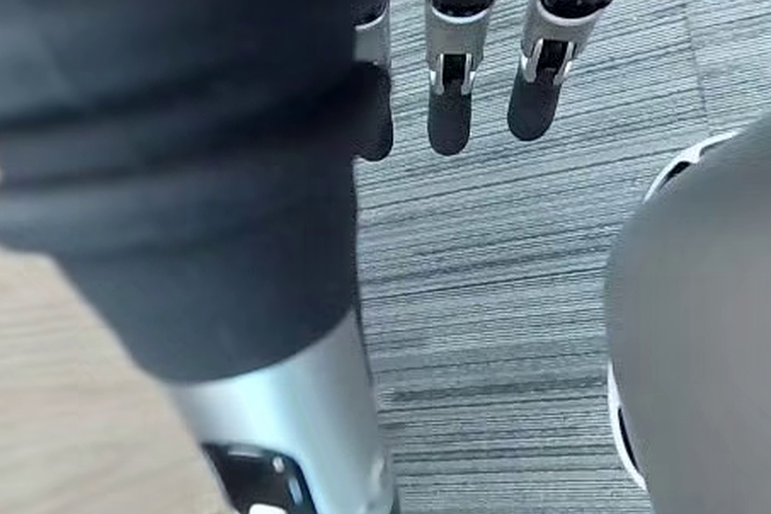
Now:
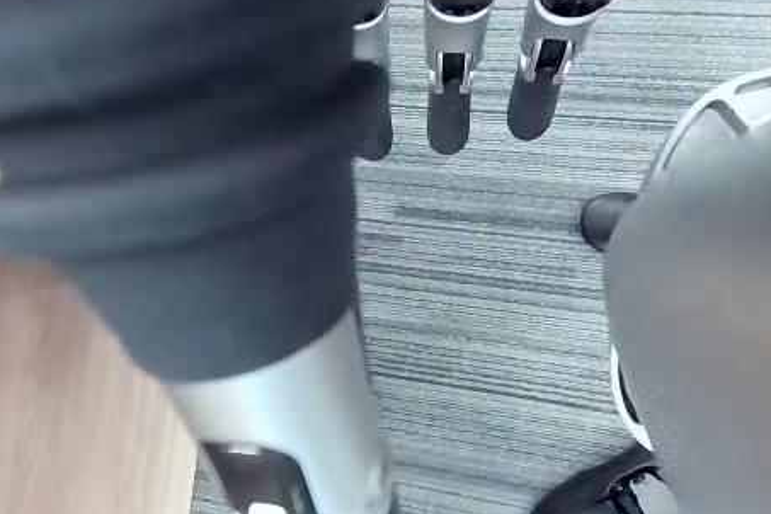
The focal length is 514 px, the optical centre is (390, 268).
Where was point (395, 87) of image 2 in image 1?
[366, 284]
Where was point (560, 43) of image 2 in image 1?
on the gripper
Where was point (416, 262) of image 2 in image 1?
[422, 449]
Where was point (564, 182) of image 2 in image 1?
[543, 344]
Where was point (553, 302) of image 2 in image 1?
[565, 466]
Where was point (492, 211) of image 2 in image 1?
[483, 385]
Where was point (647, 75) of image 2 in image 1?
[594, 228]
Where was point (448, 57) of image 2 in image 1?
on the gripper
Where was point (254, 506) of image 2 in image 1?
on the gripper
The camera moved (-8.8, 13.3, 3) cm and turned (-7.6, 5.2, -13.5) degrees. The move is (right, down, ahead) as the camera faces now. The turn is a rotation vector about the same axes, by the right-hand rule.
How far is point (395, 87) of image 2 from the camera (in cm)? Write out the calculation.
Same point in image 1: (366, 284)
Lens distortion: small
Without the rotation = (366, 284) rotated by (7.6, -5.2, 13.5) degrees = (324, 204)
Disparity in y = 204 − 87 = 117 px
Pixels from centre = 204 − 268 = -64 px
Depth = (focal length × move down − pixels from centre × move ahead) / disparity = (514 × 13.3 − (-64) × 3) / 117 = (6836.2 − (-192)) / 117 = 7028.2 / 117 = 60.1 cm
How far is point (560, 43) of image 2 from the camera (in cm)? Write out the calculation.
Same point in image 1: it moves with the camera, so can't triangulate
Depth ≈ 15.0 cm
